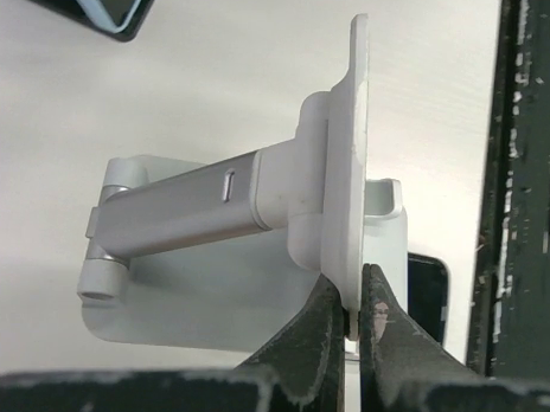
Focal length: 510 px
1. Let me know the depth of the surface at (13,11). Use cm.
Around 33.8 cm.
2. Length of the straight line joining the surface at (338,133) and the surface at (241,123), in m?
Around 0.225 m.
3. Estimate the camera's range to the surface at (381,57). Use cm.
Around 37.6 cm.
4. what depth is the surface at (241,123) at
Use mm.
Around 349 mm.
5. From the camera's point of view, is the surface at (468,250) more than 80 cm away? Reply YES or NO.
NO.
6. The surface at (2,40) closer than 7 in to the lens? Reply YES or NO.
NO.
